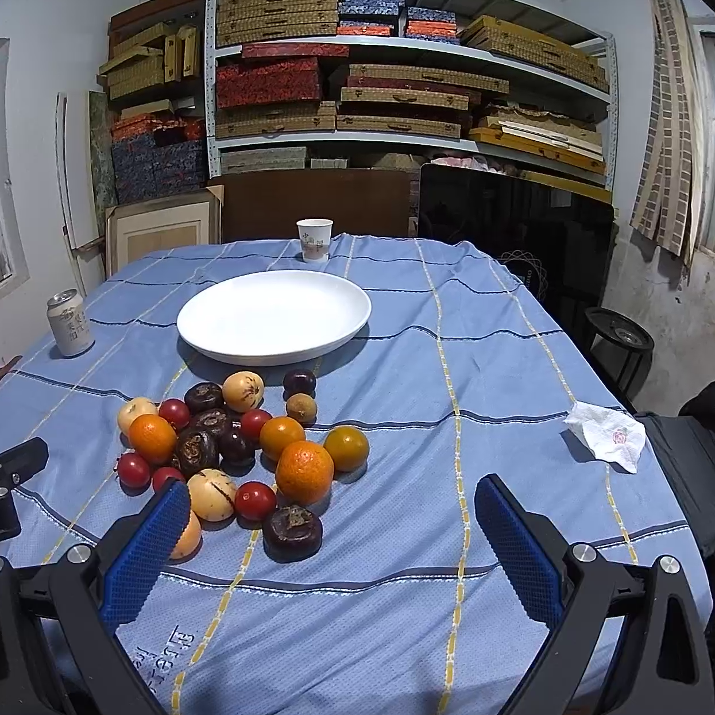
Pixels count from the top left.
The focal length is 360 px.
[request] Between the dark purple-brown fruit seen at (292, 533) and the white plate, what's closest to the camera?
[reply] dark purple-brown fruit
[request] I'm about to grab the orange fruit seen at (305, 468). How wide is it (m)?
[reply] 0.04
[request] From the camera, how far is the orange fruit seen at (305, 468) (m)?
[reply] 0.24
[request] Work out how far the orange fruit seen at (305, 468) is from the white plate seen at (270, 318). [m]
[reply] 0.30
